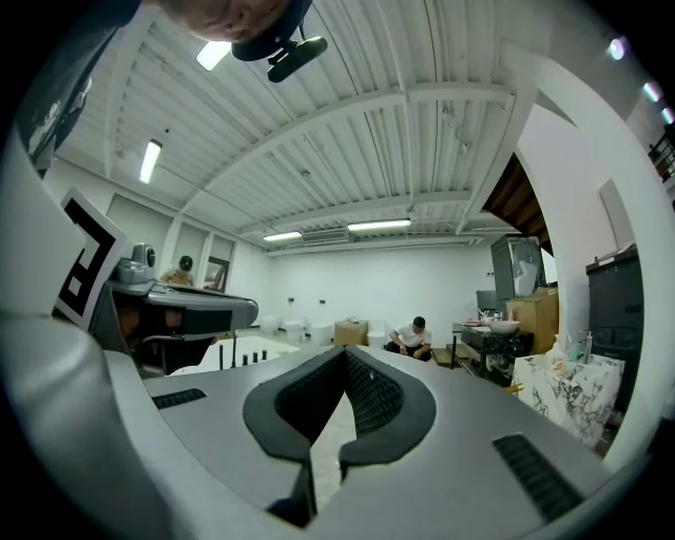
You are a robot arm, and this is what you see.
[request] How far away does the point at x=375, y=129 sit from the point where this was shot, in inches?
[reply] 54.5 in
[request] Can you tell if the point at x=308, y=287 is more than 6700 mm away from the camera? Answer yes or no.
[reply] No
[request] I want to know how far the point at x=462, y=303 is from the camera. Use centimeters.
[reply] 304.1 cm
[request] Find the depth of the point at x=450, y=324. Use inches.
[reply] 119.3 in
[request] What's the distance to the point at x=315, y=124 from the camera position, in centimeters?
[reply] 117.3 cm
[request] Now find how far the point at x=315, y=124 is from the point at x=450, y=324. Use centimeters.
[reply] 408.5 cm
